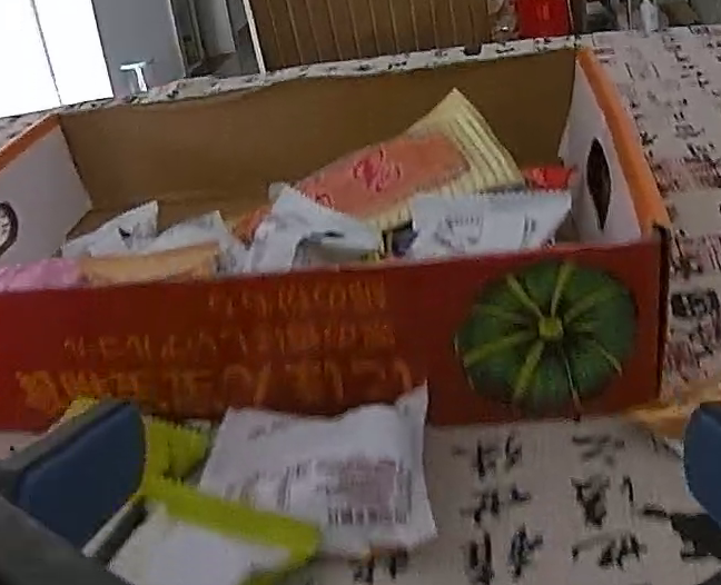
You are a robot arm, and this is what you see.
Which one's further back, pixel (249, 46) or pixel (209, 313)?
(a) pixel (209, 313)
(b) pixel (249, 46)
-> (b)
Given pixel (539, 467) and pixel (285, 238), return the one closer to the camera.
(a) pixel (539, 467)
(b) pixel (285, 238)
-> (a)
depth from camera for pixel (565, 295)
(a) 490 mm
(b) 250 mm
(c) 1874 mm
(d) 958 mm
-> (b)
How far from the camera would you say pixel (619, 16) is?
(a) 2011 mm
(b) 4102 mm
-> (a)
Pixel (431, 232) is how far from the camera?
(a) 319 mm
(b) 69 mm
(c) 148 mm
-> (a)
